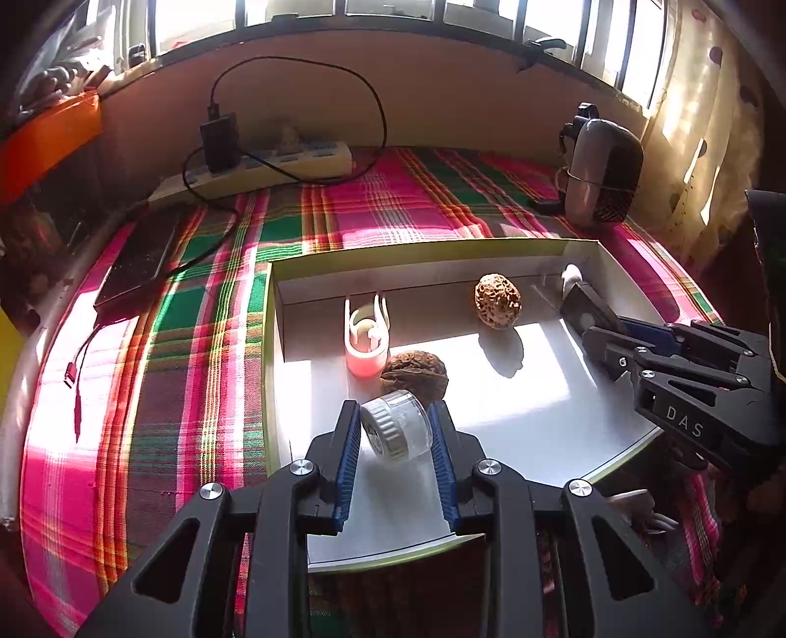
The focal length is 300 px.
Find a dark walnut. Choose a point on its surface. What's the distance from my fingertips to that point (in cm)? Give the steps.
Where the fingertips would meet: pixel (393, 412), depth ≈ 13.1 cm
Dark walnut: pixel (416, 371), depth ≈ 12.8 cm
Ahead = object depth − fingertip depth = 12.8 − 13.1 = -0.3 cm
Right of the fingertips ≈ 1.0 cm
Down from the fingertips ≈ -1.9 cm
Distance = √(ahead² + right² + down²) = √((-0.3)² + 1.0² + (-1.9)²) = 2.2 cm
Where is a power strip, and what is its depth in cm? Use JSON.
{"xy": [320, 160], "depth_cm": 29.1}
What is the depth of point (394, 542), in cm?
10.2
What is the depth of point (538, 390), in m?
0.15
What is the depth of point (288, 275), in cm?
16.1
